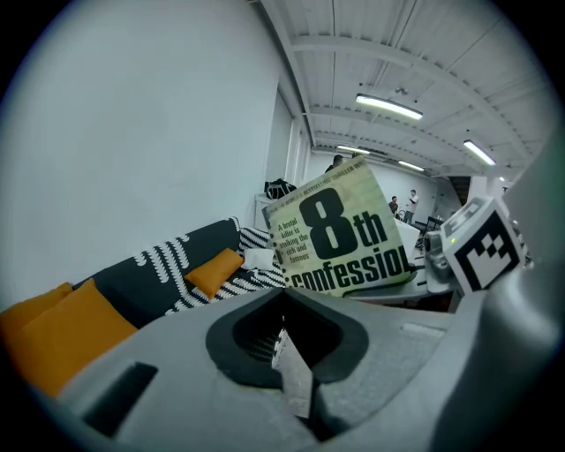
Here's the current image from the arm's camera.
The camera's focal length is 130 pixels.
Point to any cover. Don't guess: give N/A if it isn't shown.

column 340, row 237

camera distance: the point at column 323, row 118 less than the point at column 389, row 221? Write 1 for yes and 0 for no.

0

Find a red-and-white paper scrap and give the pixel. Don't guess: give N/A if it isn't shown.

N/A

